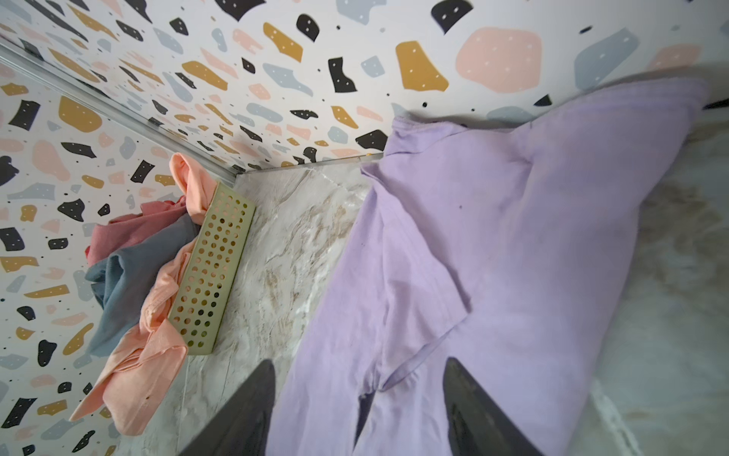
From where this photo was taken, how far away is point 138,408 in centimetres?
34.0
How far is point 162,229 away from point 263,45 in centimetres?
29.7
Report the point-to-point distance between point 189,266 and point 284,428. (in centimetres)
27.7
What distance is point 284,428 from the camera at in centimetres?
26.8
Point 263,45 is it farther from camera than point 176,325? Yes or no?
No
How far into the scene is point 162,229, counting from the camera in centimetres?
38.8
camera to point 189,266 longer than camera to point 287,418? Yes or no?
Yes
